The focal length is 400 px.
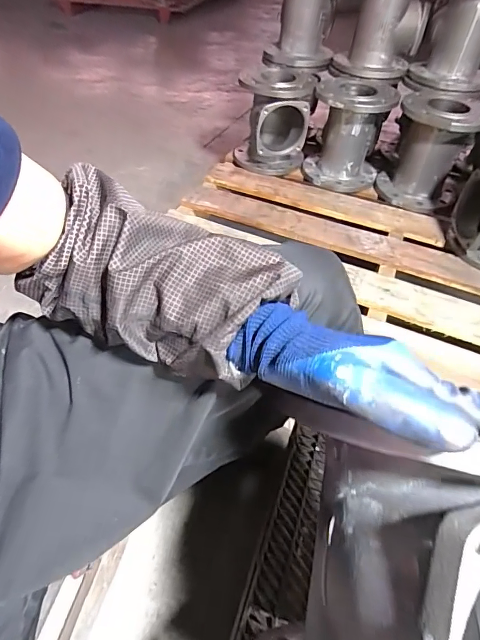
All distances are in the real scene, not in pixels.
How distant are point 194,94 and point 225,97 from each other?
0.17 m

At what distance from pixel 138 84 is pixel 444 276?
177.3 centimetres

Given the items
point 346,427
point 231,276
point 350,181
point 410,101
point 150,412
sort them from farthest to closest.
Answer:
point 350,181 → point 410,101 → point 150,412 → point 231,276 → point 346,427

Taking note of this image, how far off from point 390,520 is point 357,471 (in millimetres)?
42

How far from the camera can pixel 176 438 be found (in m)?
0.36

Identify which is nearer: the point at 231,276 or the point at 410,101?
the point at 231,276

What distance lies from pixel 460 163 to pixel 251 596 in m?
1.25

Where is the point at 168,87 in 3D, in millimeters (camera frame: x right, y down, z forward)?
(-377, -1218, 1928)

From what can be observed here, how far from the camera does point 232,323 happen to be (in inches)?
10.63

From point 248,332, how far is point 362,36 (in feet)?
3.74

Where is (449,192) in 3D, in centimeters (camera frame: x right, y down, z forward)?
(59.2, -37.4, 112.9)

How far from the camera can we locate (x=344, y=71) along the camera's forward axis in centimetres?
107.1

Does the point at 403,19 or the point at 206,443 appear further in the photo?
the point at 403,19

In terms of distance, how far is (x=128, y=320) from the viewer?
0.30 m

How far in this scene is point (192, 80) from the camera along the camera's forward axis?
6.678 ft

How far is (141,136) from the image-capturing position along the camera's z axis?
162.5 centimetres

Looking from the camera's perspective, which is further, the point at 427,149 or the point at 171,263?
the point at 427,149

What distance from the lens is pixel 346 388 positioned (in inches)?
9.28

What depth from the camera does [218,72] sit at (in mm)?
2127

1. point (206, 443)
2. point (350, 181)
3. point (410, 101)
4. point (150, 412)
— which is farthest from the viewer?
point (350, 181)

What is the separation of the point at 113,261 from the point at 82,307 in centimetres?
5.3

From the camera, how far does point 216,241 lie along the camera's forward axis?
0.30m

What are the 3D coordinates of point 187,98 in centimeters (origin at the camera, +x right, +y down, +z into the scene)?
(-26.5, -109.6, 183.3)
